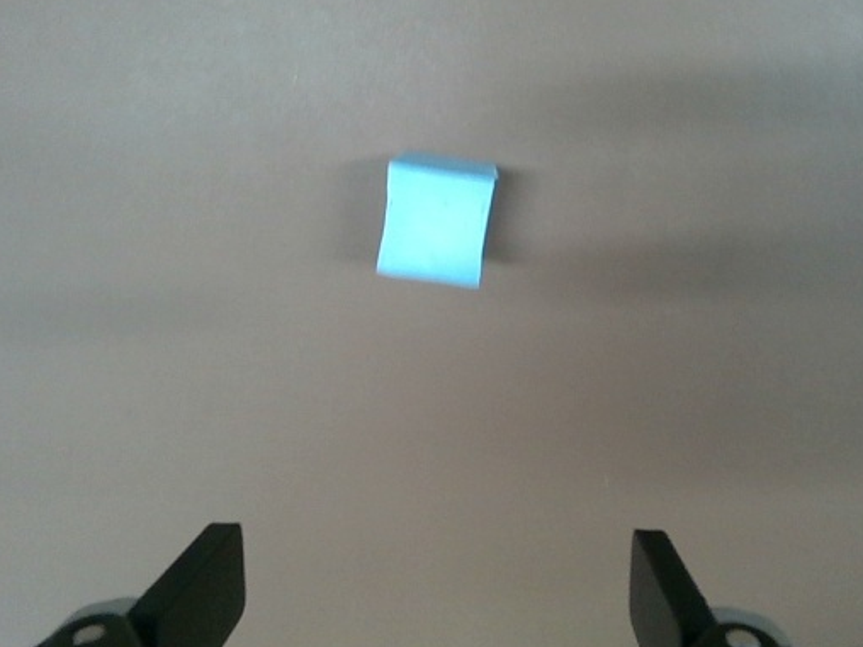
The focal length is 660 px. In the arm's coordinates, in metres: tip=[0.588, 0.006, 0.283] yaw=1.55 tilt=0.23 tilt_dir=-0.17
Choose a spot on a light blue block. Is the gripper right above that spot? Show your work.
Light blue block: at (437, 196)
Where the gripper would land: (477, 282)
Gap right in the image ~ -0.018 m
Gap up in the image ~ 0.064 m
Image right, in the arm's axes = (cos(yaw), sin(yaw)) = (cos(1.55), sin(1.55)) = (0.021, 1.000)
Image up, in the arm's axes = (-sin(yaw), cos(yaw)) = (-1.000, 0.021)
Move = gap right * image right + gap up * image up = -0.018 * (0.021, 1.000) + 0.064 * (-1.000, 0.021) = (-0.064, -0.017) m
New position = tip + move = (0.588, 0.006) + (-0.064, -0.017) = (0.524, -0.011) m
Distance to move = sqrt((-0.064)**2 + (-0.017)**2) = 0.066 m
Lined up (within 0.02 m)? 0.066 >= 0.02, so no
